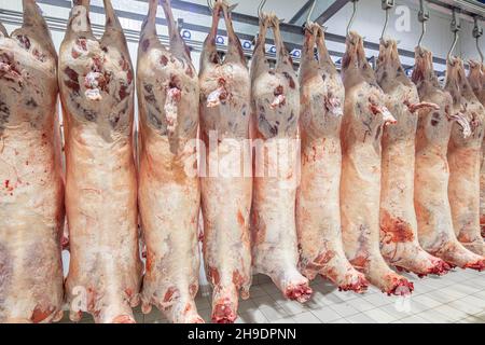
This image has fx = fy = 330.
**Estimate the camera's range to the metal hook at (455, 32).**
1.67 m, roughly.

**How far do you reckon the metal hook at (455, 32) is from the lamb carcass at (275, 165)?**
approx 1.20 m

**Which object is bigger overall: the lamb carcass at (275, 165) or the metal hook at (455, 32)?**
The lamb carcass, I'd say.

